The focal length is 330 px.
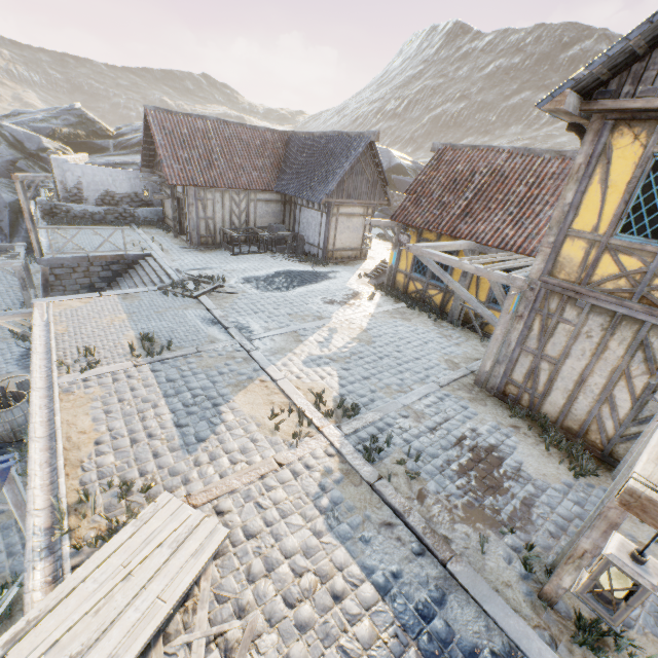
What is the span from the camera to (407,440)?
6.41 metres

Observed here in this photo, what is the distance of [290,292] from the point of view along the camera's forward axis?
1277 centimetres

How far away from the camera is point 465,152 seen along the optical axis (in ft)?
40.7

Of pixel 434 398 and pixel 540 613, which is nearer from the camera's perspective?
pixel 540 613

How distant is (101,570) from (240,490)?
181cm

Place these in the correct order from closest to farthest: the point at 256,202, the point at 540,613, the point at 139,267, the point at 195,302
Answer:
the point at 540,613 < the point at 195,302 < the point at 139,267 < the point at 256,202

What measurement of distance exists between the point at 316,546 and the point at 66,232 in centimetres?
1939

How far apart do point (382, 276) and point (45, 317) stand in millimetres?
12053

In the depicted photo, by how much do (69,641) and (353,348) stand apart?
24.4 feet

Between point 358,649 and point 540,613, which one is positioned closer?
point 358,649

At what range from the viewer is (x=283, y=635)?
11.7 ft

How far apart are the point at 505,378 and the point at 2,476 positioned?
975 cm

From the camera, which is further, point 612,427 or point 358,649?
point 612,427

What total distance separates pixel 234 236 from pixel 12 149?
66.6 feet

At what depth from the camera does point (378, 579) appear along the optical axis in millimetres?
4180

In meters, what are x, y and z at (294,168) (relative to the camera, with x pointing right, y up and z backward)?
(-1.86, 8.69, -17.77)

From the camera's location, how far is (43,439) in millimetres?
5445

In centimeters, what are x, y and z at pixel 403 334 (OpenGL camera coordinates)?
(240, -18, -1060)

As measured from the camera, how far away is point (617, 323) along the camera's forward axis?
5953 millimetres

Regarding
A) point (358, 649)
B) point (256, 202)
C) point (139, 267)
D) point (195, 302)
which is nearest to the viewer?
point (358, 649)

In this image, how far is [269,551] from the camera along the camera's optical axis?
4324 millimetres

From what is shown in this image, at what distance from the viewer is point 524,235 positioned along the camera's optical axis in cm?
962

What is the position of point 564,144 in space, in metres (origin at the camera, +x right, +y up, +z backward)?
(45.52, 35.60, -63.47)
